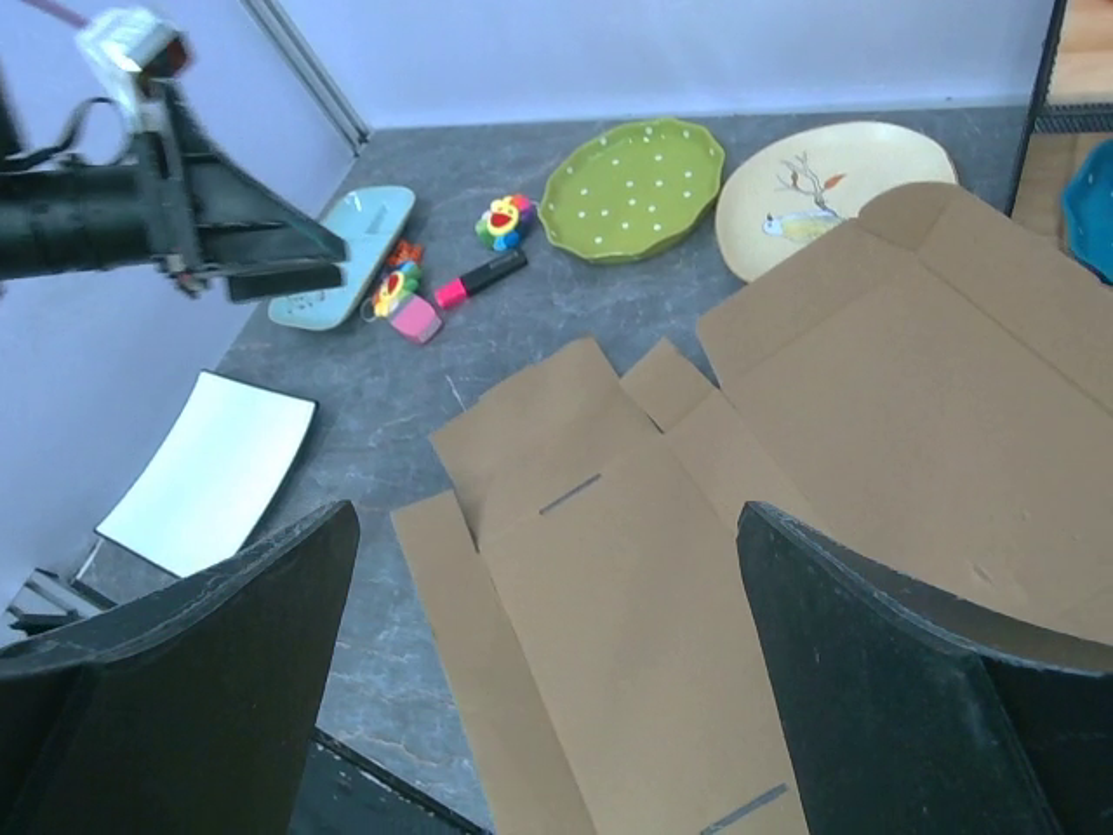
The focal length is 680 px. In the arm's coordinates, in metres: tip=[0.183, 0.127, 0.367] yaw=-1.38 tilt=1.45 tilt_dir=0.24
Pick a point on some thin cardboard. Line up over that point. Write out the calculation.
Thin cardboard: pixel (913, 400)
Going straight down, the gripper lands at: (758, 733)
Error right in the image ≈ 0.147 m
Error up in the image ≈ 0.213 m
Image right, in the arm's axes = (cos(yaw), sin(yaw)) = (cos(-1.38), sin(-1.38)) = (0.190, -0.982)
Image up, in the arm's axes = (-sin(yaw), cos(yaw)) = (0.982, 0.190)
Move = error right × image right + error up × image up = 0.147 × (0.190, -0.982) + 0.213 × (0.982, 0.190) = (0.237, -0.104) m
Goal = tip + move = (0.183, 0.127) + (0.237, -0.104) = (0.420, 0.023) m
Distance to move = √(0.237² + (-0.104)²) = 0.259 m
Lined up to begin with (within 0.02 m)? 0.259 ≥ 0.02, so no
